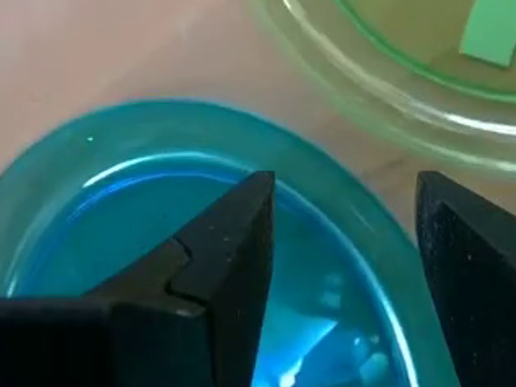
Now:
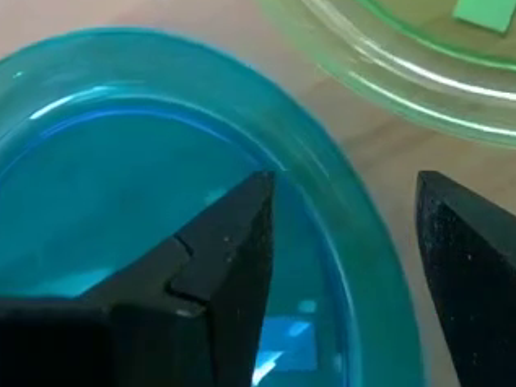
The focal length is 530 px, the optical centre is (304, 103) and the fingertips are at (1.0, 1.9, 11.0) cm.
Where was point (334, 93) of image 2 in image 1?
[346, 129]
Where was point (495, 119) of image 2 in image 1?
[502, 152]
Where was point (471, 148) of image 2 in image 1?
[480, 180]
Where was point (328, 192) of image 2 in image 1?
[354, 220]
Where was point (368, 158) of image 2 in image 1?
[388, 187]
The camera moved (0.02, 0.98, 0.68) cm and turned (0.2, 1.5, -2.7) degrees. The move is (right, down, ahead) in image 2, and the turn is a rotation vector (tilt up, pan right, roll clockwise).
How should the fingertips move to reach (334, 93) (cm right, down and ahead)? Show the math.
Match in image 1: (346, 129)
Lens distortion: small
With the camera's turn undone = (346, 129) rotated by (-0.2, -1.5, 2.7) degrees = (331, 132)
Disparity in y = 132 - 93 = 39 px
Pixels from centre = 132 - 103 = 29 px
Depth = (focal length * move down - pixels from centre * move ahead) / disparity = (530 * 0.98 - 29 * 0.68) / 39 = (519.4 - 19.72) / 39 = 499.68 / 39 = 12.8 cm
Right of the camera = (x - centre x) * depth / focal length = (334 - 304) * 12.8 / 530 = 0.7 cm
Down from the camera = (y - centre y) * depth / focal length = (93 - 103) * 12.8 / 530 = -0.2 cm
Offset = (right, down, depth) - fingertips = (0.7, -0.2, 12.8) - (1.0, 1.9, 11.0) = (-0.3, -2.1, 1.8) cm
Between the fingers? no
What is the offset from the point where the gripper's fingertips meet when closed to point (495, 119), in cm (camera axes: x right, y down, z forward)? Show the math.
Match in image 1: (502, 152)
Lens distortion: small
With the camera's turn undone = (502, 152) rotated by (-0.2, -1.5, 2.7) degrees = (484, 162)
Disparity in y = 162 - 119 = 43 px
Pixels from centre = 162 - 103 = 59 px
Depth = (focal length * move down - pixels from centre * move ahead) / disparity = (530 * 0.98 - 59 * 0.68) / 43 = (519.4 - 40.12) / 43 = 479.28 / 43 = 11.1 cm
Right of the camera = (x - centre x) * depth / focal length = (495 - 304) * 11.1 / 530 = 4.0 cm
Down from the camera = (y - centre y) * depth / focal length = (119 - 103) * 11.1 / 530 = 0.3 cm
Offset = (right, down, depth) - fingertips = (4.0, 0.3, 11.1) - (1.0, 1.9, 11.0) = (3.0, -1.6, 0.1) cm
Between the fingers? maybe
